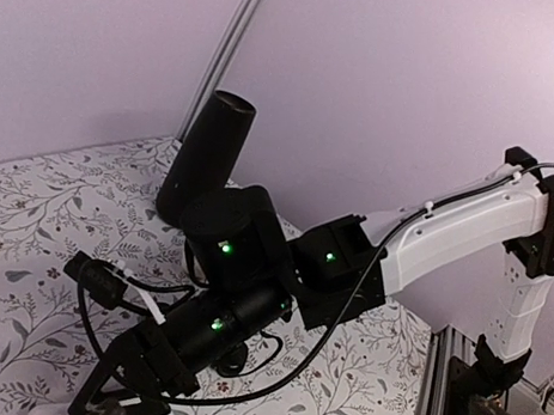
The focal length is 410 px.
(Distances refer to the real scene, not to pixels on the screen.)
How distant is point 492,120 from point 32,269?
757mm

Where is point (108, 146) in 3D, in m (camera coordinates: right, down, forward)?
(-0.322, -0.117, 0.730)

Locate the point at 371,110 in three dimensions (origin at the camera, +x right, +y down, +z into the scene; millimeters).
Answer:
(182, -189, 763)

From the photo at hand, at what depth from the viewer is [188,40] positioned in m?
0.75

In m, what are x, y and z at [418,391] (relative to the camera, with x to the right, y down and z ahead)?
(0.216, 0.284, 0.560)

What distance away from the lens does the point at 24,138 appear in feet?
1.80

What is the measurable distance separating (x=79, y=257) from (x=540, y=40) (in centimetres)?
77.4

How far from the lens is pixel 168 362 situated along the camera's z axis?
0.27m

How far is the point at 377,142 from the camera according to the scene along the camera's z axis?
30.35 inches

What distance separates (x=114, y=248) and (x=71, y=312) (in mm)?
135

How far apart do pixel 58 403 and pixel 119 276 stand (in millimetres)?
137

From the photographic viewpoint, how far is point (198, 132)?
1.885 ft

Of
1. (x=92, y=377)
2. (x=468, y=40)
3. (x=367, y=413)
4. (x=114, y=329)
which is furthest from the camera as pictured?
(x=468, y=40)

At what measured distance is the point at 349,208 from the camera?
82.4 centimetres

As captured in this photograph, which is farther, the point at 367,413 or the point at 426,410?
the point at 426,410

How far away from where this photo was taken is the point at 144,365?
0.856 feet

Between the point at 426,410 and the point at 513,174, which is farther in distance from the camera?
the point at 426,410

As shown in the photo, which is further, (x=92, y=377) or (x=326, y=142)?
(x=326, y=142)

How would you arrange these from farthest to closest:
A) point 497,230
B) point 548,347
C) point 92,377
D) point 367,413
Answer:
point 548,347, point 367,413, point 497,230, point 92,377

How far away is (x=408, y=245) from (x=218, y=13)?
2.176 ft

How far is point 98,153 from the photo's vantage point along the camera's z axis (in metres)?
0.70

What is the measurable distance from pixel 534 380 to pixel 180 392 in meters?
0.81

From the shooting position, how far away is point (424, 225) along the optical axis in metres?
0.33
